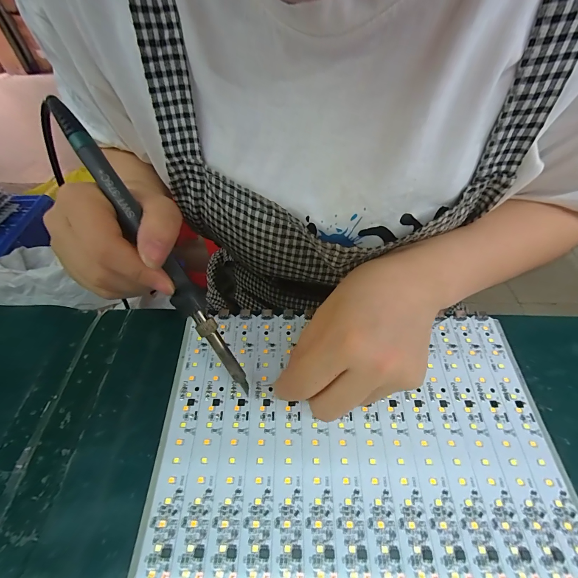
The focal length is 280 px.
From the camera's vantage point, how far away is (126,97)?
0.651ft

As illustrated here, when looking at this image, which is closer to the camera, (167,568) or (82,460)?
(167,568)

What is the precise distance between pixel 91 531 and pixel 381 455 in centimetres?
17.1

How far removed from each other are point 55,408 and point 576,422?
36.0 centimetres

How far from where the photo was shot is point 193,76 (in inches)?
6.74

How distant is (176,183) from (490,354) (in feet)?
0.864

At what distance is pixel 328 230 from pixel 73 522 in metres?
0.228

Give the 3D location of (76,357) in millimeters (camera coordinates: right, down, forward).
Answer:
(-165, 53, 220)

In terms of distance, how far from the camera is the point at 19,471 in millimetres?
173

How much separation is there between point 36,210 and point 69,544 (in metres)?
1.063

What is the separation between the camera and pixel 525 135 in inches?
6.26

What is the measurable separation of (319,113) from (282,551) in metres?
0.251

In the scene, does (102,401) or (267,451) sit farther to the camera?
(102,401)

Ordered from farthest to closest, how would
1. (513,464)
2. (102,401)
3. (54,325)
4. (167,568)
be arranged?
1. (54,325)
2. (102,401)
3. (513,464)
4. (167,568)

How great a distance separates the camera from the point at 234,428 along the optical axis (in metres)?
0.186

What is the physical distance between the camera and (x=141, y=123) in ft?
0.692

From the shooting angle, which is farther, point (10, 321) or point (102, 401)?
point (10, 321)

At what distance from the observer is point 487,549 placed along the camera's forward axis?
152mm

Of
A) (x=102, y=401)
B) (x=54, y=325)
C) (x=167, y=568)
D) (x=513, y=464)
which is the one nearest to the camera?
(x=167, y=568)

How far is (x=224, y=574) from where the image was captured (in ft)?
0.482

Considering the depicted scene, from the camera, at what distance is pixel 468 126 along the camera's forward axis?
14.7 centimetres

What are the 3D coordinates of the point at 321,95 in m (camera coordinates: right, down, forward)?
(0.020, -0.117, 0.172)

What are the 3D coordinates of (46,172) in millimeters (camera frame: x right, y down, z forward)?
(-1720, -829, 2015)
